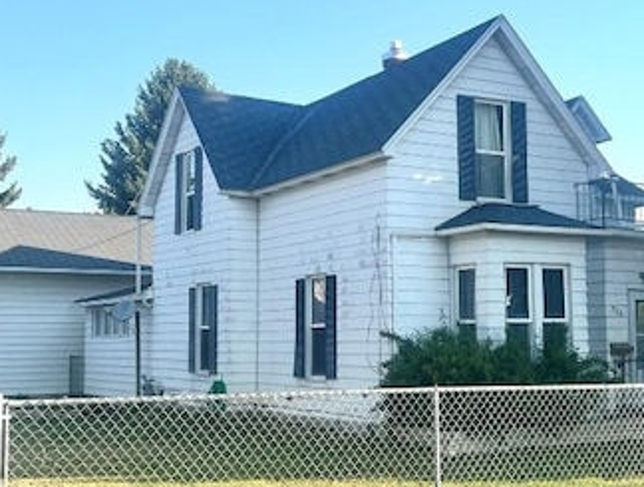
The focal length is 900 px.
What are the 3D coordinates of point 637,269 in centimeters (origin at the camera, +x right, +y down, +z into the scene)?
(595, 49, 1656)

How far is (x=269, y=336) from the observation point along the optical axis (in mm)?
18244

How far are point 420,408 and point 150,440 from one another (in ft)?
15.9

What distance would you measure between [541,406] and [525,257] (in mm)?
2941

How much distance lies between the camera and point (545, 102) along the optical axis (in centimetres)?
1664

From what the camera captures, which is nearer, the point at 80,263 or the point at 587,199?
the point at 587,199

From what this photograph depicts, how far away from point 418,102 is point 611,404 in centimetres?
599

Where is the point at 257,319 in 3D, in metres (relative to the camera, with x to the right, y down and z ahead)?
(-1.28, 1.53, 18.65)

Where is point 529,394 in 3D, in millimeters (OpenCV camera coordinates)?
(2834, 2063, 12118)

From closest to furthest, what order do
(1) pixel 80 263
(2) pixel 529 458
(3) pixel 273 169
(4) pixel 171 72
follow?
(2) pixel 529 458
(3) pixel 273 169
(1) pixel 80 263
(4) pixel 171 72

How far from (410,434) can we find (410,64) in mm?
8071

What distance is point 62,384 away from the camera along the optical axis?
25983 millimetres

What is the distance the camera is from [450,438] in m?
12.6

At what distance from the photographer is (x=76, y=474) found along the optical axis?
11.8 meters

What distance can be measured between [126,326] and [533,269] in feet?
39.5

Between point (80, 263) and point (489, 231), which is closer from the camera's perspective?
point (489, 231)

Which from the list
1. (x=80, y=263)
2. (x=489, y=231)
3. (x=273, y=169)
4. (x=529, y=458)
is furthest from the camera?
(x=80, y=263)

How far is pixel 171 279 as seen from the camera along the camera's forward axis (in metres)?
20.8

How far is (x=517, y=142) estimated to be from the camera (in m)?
16.2

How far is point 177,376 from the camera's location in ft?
66.5

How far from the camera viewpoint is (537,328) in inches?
581

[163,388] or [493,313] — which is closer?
[493,313]
